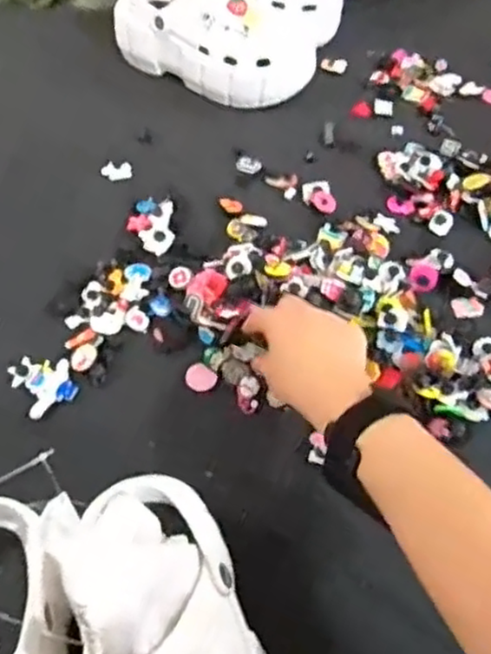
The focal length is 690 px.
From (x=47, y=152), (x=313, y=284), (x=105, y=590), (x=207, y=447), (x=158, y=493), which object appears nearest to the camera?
(x=105, y=590)

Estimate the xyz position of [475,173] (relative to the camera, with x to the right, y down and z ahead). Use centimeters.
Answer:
(24.6, -16.4, 72.9)

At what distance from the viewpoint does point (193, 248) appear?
0.68 meters

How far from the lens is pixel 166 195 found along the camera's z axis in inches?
28.84

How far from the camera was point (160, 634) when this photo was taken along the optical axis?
0.36 m

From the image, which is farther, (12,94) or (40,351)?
(12,94)

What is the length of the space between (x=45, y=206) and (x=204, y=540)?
435 mm

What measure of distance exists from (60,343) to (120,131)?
0.30 meters

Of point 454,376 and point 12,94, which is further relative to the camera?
point 12,94

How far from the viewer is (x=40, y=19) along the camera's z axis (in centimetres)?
90.0

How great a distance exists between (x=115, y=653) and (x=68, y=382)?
275 mm

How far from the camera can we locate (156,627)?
36.6 centimetres

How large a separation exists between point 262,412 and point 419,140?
15.50 inches

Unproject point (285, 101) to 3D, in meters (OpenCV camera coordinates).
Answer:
(0.048, -0.267, 0.814)

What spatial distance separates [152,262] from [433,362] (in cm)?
28.1

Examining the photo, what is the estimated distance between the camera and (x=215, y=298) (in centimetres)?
62.7

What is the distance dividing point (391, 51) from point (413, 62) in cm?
3.3

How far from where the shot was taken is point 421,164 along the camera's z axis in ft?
2.43

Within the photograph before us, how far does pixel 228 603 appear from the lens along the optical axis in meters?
0.41

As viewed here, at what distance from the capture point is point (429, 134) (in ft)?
2.57

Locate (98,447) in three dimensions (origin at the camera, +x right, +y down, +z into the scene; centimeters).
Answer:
(-11.8, 9.7, 55.3)

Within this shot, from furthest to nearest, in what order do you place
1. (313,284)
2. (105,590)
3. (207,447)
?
(313,284), (207,447), (105,590)

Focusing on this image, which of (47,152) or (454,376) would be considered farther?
(47,152)
